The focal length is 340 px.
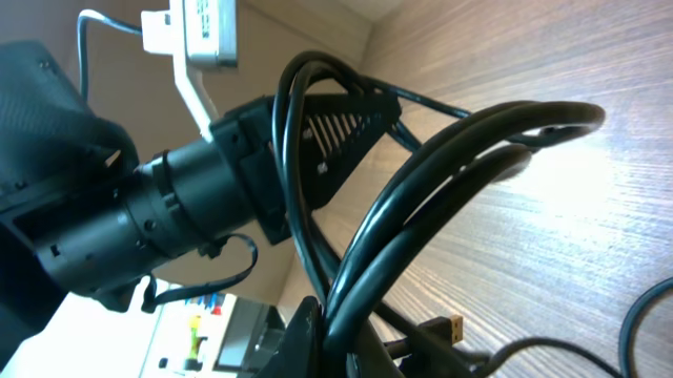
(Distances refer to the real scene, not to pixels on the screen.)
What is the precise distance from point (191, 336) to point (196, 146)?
87.02 inches

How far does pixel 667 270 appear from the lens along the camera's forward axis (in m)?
0.229

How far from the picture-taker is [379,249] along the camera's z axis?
74mm

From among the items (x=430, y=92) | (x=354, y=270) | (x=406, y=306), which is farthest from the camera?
(x=430, y=92)

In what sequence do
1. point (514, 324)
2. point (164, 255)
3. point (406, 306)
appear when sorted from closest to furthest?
point (164, 255)
point (514, 324)
point (406, 306)

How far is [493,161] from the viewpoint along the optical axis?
76 millimetres

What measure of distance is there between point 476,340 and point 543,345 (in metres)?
0.068

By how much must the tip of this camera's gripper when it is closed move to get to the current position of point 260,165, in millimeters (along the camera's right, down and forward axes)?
(-32, -45, 58)

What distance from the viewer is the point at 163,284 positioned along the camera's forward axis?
0.809 meters

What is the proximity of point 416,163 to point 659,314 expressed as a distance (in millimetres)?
266

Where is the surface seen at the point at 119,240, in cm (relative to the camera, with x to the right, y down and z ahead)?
(-10.4, 2.6, 16.5)

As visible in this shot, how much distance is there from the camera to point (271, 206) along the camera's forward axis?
0.157m

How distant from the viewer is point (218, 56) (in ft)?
0.518

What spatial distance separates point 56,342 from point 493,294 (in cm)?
258.0

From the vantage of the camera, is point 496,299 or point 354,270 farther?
point 496,299

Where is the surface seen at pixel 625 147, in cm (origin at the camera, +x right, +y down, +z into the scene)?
(23.7, -3.3, 27.3)

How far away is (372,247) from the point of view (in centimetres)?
7.4

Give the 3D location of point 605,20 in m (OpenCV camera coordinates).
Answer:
(0.259, -0.160, 0.321)

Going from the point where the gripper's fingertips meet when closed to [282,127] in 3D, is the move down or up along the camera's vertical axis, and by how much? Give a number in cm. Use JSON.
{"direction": "up", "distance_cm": 5.9}

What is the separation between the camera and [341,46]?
86.8 cm

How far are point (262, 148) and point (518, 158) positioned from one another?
0.348ft

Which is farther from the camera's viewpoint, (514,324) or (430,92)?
(430,92)

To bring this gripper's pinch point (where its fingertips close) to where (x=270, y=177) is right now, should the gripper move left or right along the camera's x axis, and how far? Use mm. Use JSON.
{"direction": "left", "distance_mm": 28}

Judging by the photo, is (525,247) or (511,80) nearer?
(525,247)

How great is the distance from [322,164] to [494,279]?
0.837 feet

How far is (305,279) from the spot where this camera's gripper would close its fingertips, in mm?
715

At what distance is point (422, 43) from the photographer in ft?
2.058
